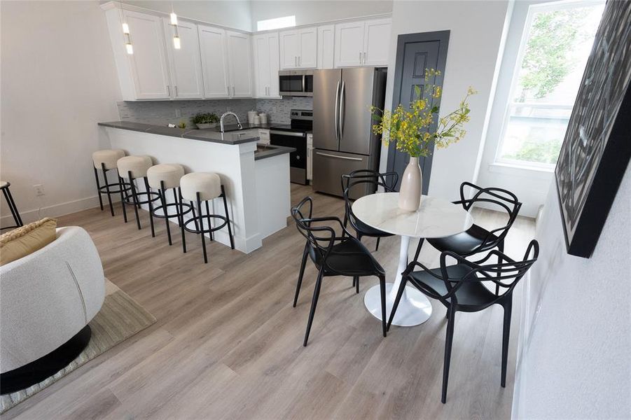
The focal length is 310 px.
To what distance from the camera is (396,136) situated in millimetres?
1933

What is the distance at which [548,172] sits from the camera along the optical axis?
3.89 metres

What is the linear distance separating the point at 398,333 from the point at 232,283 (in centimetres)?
139

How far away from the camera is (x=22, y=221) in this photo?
3643 mm

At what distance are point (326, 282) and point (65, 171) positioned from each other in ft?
12.2

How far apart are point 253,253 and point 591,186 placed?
2.66 meters

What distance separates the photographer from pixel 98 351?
194cm

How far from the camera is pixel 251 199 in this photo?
303cm

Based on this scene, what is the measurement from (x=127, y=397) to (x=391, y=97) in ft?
12.8

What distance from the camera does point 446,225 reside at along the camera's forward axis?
1.92 m

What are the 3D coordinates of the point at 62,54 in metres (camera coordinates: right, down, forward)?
(-2.98, -1.83, 3.62)

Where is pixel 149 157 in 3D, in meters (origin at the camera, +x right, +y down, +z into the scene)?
(-1.96, -0.61, 3.63)

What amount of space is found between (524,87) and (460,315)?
3250 mm

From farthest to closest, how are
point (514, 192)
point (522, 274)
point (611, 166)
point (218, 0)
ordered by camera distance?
point (218, 0) > point (514, 192) > point (522, 274) > point (611, 166)

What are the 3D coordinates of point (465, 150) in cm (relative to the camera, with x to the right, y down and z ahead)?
(177, -71, 363)

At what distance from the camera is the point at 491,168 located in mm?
4273

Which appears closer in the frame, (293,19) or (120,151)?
(120,151)

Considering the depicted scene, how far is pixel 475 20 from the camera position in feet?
10.6

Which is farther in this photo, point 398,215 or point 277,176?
point 277,176

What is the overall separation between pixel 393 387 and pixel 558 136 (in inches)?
150

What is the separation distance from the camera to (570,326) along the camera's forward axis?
1024mm

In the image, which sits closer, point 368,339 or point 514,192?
point 368,339

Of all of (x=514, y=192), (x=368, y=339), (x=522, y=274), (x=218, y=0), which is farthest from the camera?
(x=218, y=0)
